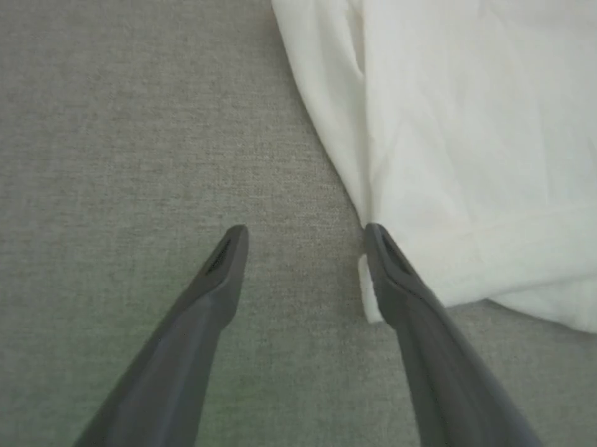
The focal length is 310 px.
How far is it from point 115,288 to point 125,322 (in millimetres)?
13

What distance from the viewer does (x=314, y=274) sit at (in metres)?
0.123

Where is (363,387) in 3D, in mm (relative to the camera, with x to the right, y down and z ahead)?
(24, 62, 117)

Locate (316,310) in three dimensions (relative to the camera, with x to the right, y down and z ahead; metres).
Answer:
(0.007, 0.033, 0.120)

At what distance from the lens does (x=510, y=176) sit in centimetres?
15.1

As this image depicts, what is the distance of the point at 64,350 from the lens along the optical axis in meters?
0.101

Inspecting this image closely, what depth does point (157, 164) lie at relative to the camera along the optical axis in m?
0.123

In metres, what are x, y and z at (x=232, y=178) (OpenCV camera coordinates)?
(-0.028, -0.019, 0.127)

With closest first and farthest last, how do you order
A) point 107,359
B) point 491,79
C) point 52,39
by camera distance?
1. point 107,359
2. point 52,39
3. point 491,79

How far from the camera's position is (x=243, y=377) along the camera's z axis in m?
0.110

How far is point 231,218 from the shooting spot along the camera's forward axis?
0.401 feet

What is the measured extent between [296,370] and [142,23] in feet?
0.576

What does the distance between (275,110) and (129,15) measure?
0.300 ft

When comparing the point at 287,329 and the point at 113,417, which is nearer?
the point at 113,417

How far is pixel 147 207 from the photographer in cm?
11.8

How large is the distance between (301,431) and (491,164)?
0.476ft

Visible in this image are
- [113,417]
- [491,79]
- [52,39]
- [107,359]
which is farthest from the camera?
[491,79]

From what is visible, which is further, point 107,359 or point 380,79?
point 380,79

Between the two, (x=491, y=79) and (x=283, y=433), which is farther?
(x=491, y=79)

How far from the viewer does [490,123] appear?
15.6 cm

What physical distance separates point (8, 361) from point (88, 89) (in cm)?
11.0

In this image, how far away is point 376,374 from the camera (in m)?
0.119

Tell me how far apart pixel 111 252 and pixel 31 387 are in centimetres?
4.9
